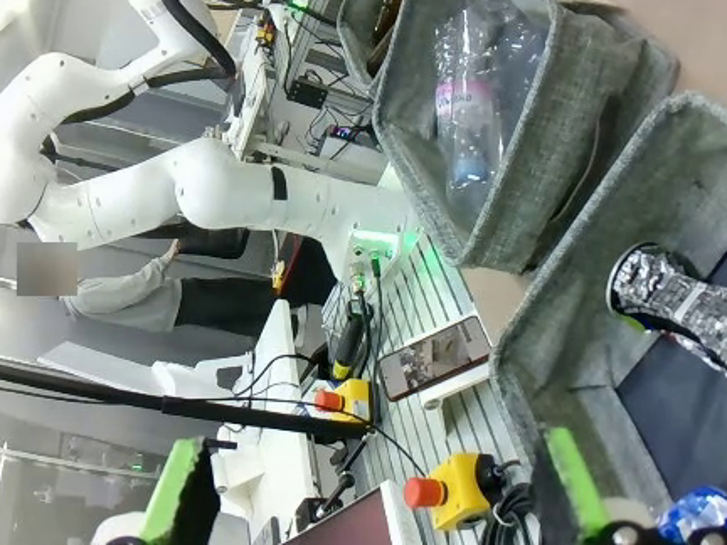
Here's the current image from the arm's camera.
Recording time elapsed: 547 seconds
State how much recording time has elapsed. 547 seconds
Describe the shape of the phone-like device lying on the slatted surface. It is a flat, thin rectangle.
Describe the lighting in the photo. The scene is brightly lit, with a green glow near the base of the white robot arm.
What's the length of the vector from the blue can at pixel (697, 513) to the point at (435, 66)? around 53.3 centimeters
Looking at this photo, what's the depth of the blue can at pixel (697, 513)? around 26.5 centimeters
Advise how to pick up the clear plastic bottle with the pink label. Grip gently to avoid crushing it
